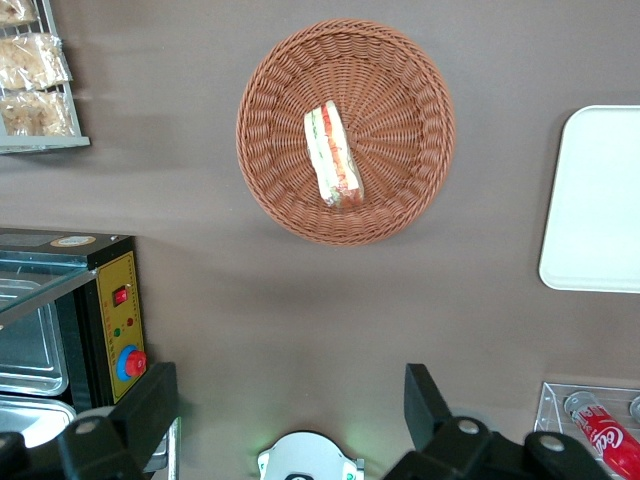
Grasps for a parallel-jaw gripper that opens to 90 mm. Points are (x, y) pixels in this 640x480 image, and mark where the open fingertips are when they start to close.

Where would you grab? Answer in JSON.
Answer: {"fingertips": [[306, 166], [358, 148]]}

